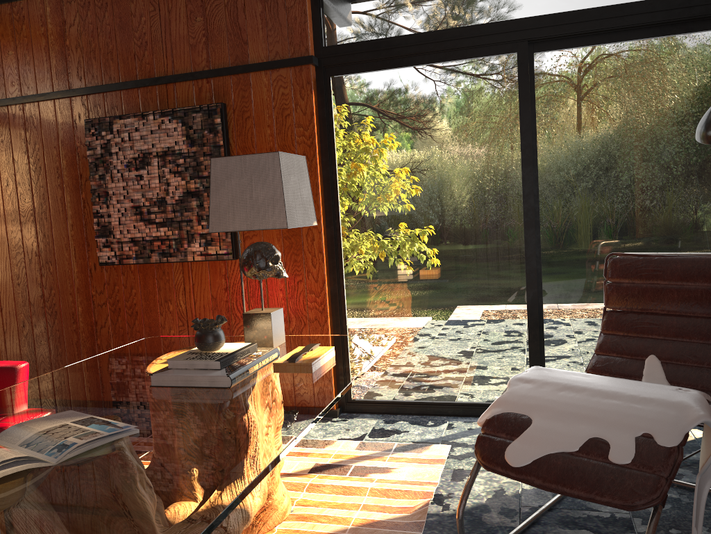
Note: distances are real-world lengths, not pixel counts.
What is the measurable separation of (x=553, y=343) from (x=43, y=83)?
11.0 ft

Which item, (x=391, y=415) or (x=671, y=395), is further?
(x=391, y=415)

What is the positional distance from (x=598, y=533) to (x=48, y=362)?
11.1ft

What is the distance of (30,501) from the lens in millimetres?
1160

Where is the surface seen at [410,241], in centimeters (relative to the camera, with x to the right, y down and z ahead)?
(30, -14, 332)

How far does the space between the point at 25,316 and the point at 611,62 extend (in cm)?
375

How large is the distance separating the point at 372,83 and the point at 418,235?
847 millimetres

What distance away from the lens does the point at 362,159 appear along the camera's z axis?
11.0ft

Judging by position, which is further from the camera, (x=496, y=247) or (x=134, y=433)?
(x=496, y=247)

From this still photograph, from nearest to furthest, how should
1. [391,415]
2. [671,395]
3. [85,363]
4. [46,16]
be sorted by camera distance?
1. [671,395]
2. [85,363]
3. [391,415]
4. [46,16]

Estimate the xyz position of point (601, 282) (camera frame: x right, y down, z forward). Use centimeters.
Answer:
(124, 8, 311)

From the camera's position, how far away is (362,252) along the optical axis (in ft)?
11.1

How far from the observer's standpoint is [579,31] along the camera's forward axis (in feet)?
9.73

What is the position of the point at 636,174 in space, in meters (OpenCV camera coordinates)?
(1.38, -0.45, 3.02)

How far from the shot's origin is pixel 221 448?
4.48 feet

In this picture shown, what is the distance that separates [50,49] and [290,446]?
11.0 feet

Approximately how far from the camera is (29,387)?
79.1 inches

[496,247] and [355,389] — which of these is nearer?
[496,247]

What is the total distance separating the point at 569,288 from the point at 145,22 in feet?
9.10

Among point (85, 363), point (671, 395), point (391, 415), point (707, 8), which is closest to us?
point (671, 395)

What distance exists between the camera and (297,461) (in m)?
2.86

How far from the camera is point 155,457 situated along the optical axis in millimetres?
1337

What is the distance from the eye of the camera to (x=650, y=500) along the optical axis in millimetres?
1549
